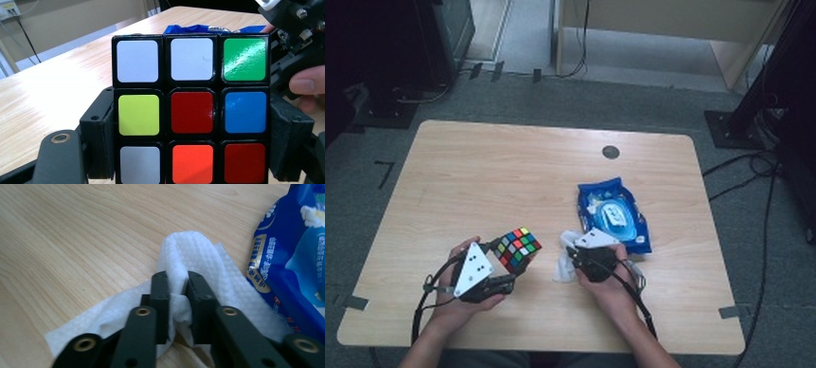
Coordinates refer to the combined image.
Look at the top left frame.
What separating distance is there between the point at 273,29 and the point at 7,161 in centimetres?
32.9

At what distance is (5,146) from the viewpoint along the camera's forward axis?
25.1 centimetres

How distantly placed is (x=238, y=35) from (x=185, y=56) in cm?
2.2

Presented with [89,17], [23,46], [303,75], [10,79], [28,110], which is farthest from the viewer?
[89,17]

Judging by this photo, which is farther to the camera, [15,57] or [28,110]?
[15,57]

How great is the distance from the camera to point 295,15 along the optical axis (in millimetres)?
167

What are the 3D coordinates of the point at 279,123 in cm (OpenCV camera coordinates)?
(4.3, 1.2, 7.4)

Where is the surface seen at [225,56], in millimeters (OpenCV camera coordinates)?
(25, -14, 80)

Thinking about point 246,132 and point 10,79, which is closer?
point 246,132

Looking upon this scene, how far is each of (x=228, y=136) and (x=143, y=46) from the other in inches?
1.89

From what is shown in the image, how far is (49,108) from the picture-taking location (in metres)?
0.304

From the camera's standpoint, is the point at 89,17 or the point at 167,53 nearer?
the point at 167,53

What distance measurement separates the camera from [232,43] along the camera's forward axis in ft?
0.261

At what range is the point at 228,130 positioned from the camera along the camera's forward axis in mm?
80

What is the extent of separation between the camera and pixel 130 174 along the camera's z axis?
0.269ft

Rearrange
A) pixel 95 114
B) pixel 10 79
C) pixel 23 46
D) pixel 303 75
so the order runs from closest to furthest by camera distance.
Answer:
pixel 95 114 → pixel 303 75 → pixel 10 79 → pixel 23 46

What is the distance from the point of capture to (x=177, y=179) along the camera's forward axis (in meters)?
0.081

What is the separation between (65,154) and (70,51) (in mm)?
471

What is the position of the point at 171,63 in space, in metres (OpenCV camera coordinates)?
(0.004, -0.011, 0.080)

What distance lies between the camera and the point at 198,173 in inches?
3.13

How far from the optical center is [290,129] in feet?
0.226

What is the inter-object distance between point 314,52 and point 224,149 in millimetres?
153

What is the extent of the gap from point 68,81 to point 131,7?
1.573 metres
